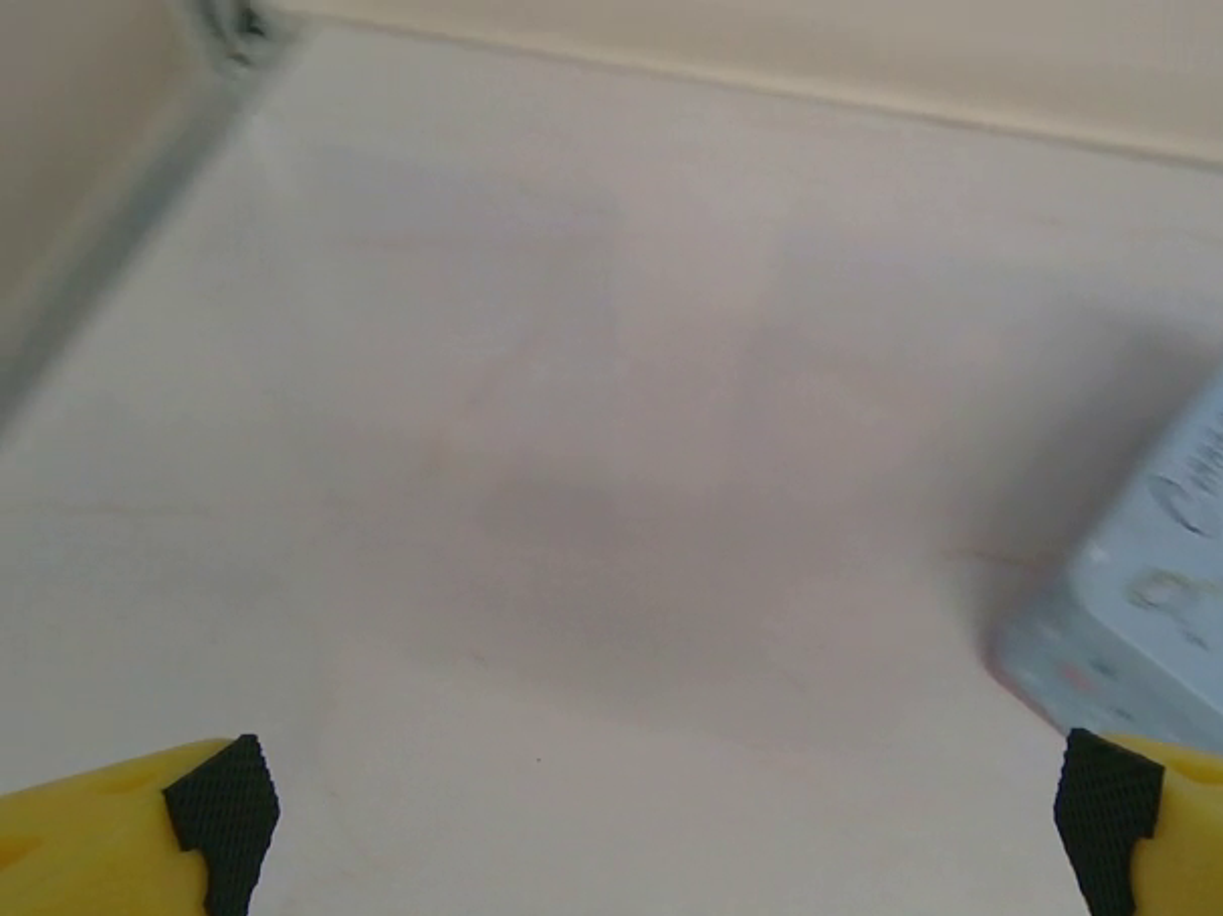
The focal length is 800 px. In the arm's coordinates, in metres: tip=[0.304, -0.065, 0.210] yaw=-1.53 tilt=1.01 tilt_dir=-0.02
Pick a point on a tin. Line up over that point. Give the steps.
Tin: at (1191, 608)
Going straight down, the gripper lands at: (613, 908)
Offset right in the image: about 0.175 m
Offset up in the image: about 0.075 m
Image right, in the arm's axes = (cos(yaw), sin(yaw)) = (cos(-1.53), sin(-1.53)) = (0.041, -0.999)
Image up, in the arm's axes = (-sin(yaw), cos(yaw)) = (0.999, 0.041)
Move = offset right * image right + offset up * image up = 0.175 * (0.041, -0.999) + 0.075 * (0.999, 0.041) = (0.082, -0.172) m
Goal = tip + move = (0.304, -0.065) + (0.082, -0.172) = (0.386, -0.237) m
Distance to move = sqrt(0.082^2 + (-0.172)^2) = 0.191 m
Lined up to begin with (within 0.02 m)? 0.191 >= 0.02, so no
